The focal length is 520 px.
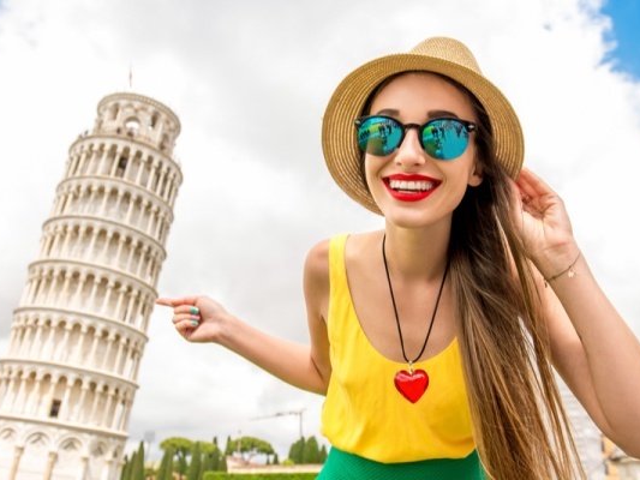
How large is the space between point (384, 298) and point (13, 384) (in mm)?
41322

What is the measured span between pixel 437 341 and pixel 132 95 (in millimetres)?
47654

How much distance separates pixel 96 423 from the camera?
36.5m

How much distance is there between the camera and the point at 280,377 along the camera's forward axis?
2.32 m

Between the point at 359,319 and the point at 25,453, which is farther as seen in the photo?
the point at 25,453

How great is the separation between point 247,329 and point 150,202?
140 feet

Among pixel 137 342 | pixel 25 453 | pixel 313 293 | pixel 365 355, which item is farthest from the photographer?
pixel 137 342

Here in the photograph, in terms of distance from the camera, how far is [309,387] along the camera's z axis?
2.33 metres

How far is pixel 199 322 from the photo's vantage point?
233 centimetres

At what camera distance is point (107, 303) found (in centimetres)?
3888

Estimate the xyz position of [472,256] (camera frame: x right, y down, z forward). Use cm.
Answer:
(53, 6, 181)

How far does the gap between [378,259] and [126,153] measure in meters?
44.3

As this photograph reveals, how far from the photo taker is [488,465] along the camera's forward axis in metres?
1.48

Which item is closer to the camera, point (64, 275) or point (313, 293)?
point (313, 293)

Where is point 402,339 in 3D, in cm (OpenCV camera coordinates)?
(29, 34, 179)

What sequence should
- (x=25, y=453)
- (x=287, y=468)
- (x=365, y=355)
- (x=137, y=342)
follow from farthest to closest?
(x=137, y=342), (x=25, y=453), (x=287, y=468), (x=365, y=355)

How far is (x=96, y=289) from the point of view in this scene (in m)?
38.9

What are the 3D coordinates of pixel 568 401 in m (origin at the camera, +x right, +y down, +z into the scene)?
(2.99, 1.94, 6.26)

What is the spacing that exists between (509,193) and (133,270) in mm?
42505

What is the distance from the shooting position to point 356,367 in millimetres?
1750

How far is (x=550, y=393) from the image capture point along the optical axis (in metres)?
1.53

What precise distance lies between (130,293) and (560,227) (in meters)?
42.1
